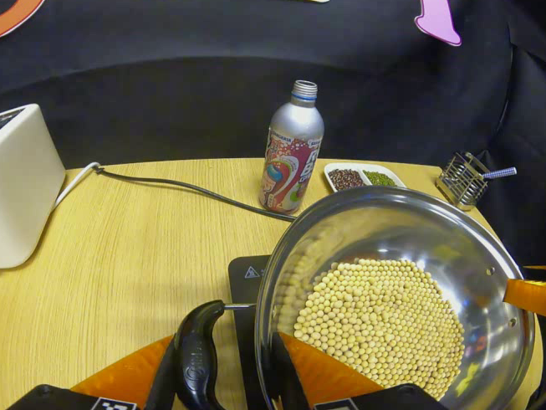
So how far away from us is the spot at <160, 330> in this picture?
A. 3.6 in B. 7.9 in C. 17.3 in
B
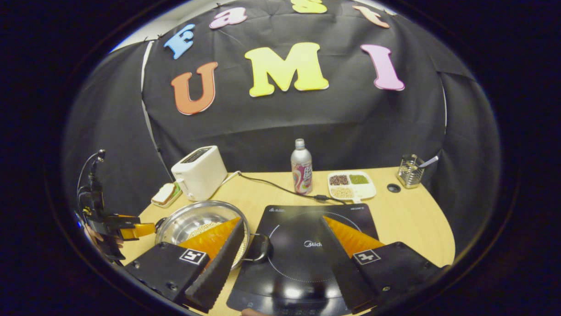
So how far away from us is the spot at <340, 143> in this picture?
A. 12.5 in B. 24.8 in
B
